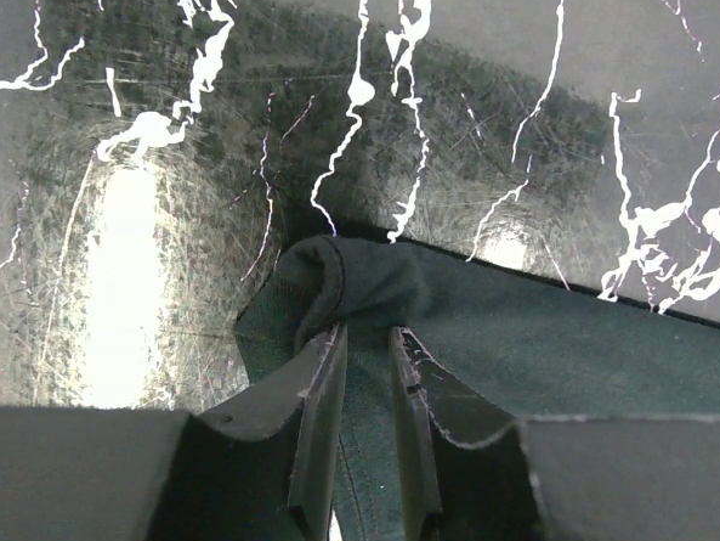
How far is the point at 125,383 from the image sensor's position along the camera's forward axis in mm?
145

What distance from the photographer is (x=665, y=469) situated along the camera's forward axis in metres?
0.03

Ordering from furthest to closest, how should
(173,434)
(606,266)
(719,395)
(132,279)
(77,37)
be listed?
(719,395), (606,266), (132,279), (77,37), (173,434)

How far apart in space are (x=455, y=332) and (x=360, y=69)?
0.277 ft

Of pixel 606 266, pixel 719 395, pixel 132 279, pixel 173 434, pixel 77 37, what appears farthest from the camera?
pixel 719 395

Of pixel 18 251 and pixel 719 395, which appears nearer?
pixel 18 251

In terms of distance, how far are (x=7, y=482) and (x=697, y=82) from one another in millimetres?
188

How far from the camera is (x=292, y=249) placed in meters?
0.14

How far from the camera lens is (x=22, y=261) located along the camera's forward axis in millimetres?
128

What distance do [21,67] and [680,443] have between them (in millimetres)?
145

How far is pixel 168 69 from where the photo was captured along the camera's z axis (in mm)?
119

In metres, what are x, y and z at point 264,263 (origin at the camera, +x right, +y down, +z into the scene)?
(-0.028, -0.002, 0.140)

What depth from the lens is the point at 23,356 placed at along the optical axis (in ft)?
0.45

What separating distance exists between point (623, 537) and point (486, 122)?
0.421 feet

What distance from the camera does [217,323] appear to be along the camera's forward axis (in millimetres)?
144

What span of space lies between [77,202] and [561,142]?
140mm

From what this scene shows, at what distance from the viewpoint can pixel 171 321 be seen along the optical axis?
0.14 metres

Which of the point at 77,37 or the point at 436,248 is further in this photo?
the point at 436,248

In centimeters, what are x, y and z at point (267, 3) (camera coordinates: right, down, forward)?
(-2.3, -6.7, 11.8)

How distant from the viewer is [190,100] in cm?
12.2

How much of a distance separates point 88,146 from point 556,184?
0.14 meters

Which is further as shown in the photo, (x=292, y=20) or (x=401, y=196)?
(x=401, y=196)

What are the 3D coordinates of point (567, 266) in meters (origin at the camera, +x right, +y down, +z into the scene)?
(0.071, -0.001, 0.159)
